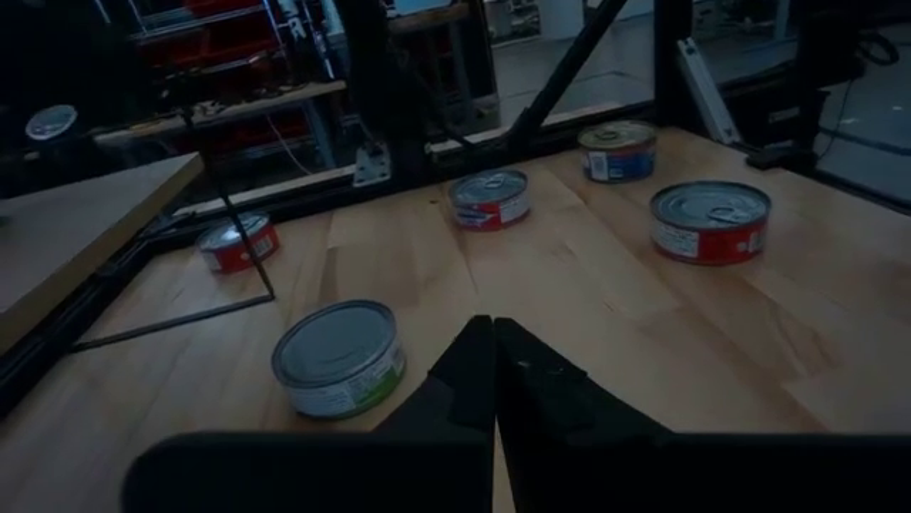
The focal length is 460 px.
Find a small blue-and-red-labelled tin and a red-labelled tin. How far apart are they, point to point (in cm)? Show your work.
Small blue-and-red-labelled tin: pixel (618, 143), depth: about 49.1 cm
Red-labelled tin: pixel (709, 214), depth: about 35.0 cm
Difference across the image: about 9.2 cm
Depth difference = 49.1 - 35.0 = 14.1 cm
Distance = sqrt(difference across the image^2 + depth difference^2) = sqrt(9.2^2 + 14.1^2) = 16.8 cm
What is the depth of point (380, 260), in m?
0.460
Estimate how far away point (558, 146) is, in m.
0.621
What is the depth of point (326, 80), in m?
2.738
